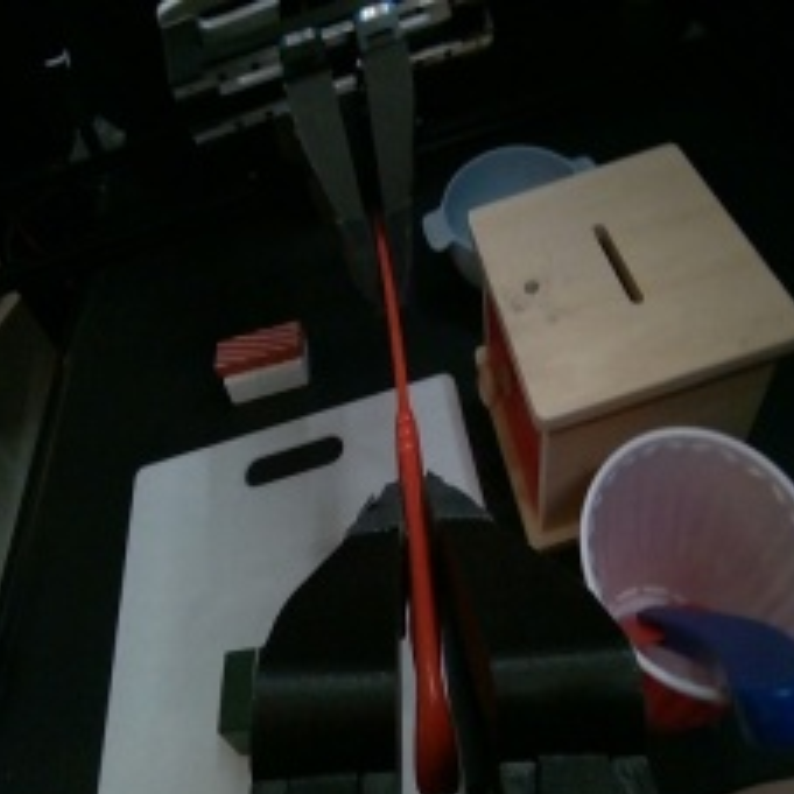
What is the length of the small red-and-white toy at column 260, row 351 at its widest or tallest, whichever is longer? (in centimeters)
8 cm
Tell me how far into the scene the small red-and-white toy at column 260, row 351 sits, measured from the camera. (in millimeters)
466 mm
